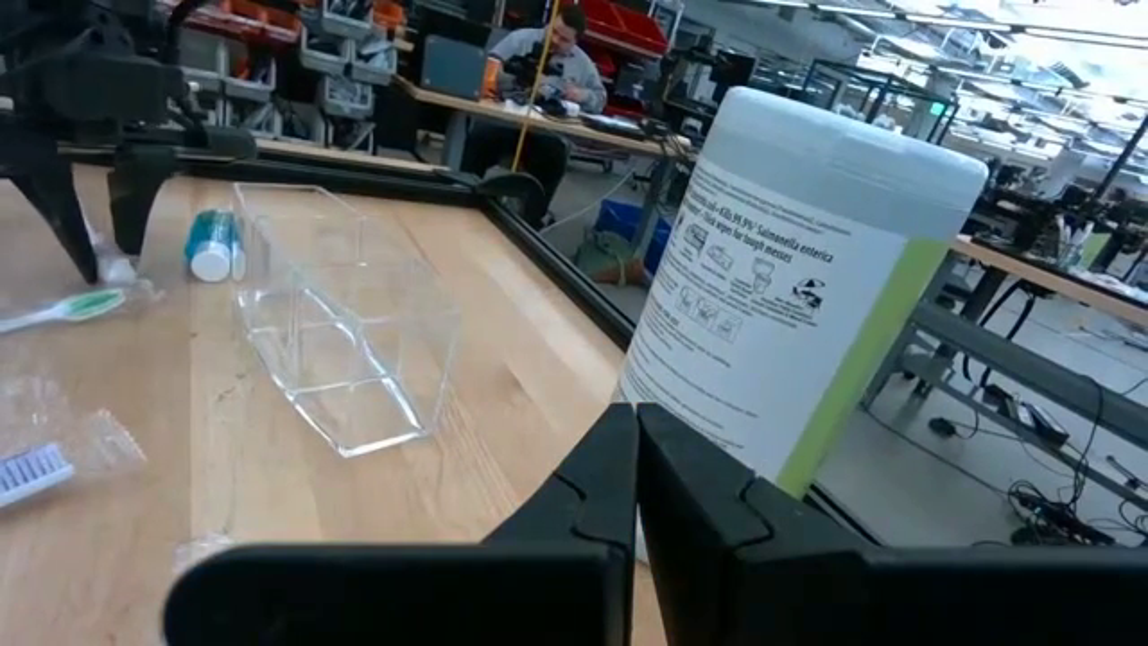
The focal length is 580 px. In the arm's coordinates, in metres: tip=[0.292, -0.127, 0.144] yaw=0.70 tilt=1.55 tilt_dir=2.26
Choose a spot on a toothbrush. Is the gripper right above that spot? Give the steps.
Toothbrush: pixel (94, 304)
Spot straight below the gripper: below the picture
Error right in the picture ≈ -0.259 m
Error up in the picture ≈ 0.211 m
Picture right, in the arm's axes = (cos(yaw), sin(yaw)) = (cos(0.70), sin(0.70)) = (0.765, 0.644)
Picture up, in the arm's axes = (-sin(yaw), cos(yaw)) = (-0.644, 0.765)
Move = error right × picture right + error up × picture up = -0.259 × (0.765, 0.644) + 0.211 × (-0.644, 0.765) = (-0.334, -0.005) m
Target = tip + move = (0.292, -0.127) + (-0.334, -0.005) = (-0.042, -0.132) m
Length of the move = √((-0.334)² + (-0.005)²) = 0.334 m
Lined up (within 0.02 m)? 0.334 ≥ 0.02, so no
